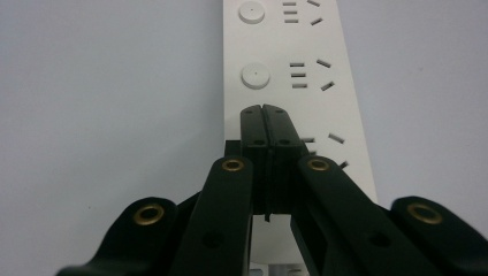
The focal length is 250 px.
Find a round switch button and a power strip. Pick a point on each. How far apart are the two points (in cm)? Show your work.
Round switch button: pixel (256, 75), depth ≈ 13.0 cm
Power strip: pixel (294, 85), depth ≈ 13.1 cm
Difference across the image ≈ 2.1 cm
Depth difference = 13.1 - 13.0 = 0.1 cm
Distance = √(difference across the image² + depth difference²) = √(2.1² + 0.1²) = 2.1 cm
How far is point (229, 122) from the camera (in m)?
0.113
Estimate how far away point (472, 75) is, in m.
0.168
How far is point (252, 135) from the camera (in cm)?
8.7
